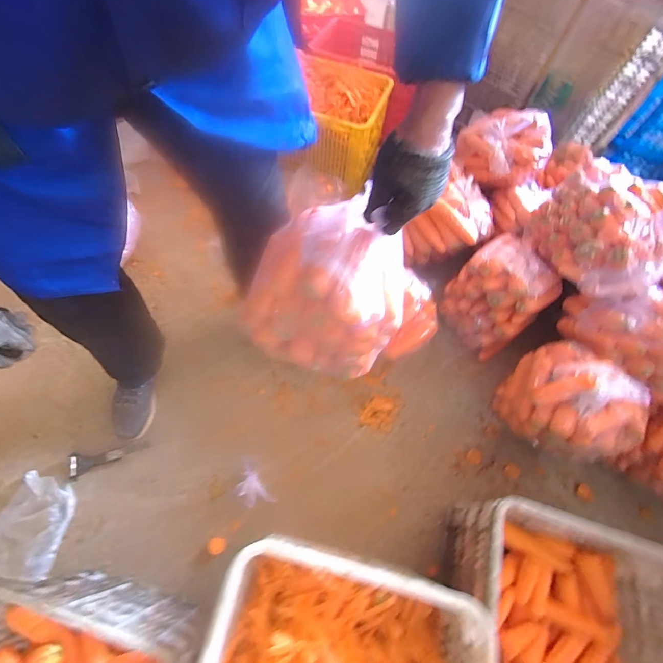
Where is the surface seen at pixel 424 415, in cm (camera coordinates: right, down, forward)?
(28.2, 25.6, 101.6)

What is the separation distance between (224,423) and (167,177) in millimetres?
902

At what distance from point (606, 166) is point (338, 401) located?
954 millimetres

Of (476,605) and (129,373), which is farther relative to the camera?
(129,373)

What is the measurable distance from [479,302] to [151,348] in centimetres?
89.3

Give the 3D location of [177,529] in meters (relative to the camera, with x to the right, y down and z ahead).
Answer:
(-0.384, 0.493, 0.817)

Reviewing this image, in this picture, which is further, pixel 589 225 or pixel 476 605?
pixel 589 225

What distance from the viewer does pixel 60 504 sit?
0.810 meters

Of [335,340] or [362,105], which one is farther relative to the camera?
[362,105]

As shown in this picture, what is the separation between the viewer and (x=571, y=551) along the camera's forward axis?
2.372 feet

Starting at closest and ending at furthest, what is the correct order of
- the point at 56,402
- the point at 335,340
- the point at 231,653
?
the point at 335,340 < the point at 231,653 < the point at 56,402

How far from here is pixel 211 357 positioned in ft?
3.353

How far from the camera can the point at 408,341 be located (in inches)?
37.80

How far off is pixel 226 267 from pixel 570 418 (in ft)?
3.459

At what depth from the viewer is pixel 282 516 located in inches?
33.58

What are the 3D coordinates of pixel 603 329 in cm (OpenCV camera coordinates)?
(68.7, -0.5, 85.6)

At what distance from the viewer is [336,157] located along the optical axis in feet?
3.975

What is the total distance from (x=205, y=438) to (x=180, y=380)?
0.618 feet

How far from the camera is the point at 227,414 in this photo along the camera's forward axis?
0.970 m

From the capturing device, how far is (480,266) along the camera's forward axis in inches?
37.28

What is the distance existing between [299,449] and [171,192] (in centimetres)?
101.0

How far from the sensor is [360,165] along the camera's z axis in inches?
50.38

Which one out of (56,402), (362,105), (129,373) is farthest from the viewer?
(362,105)
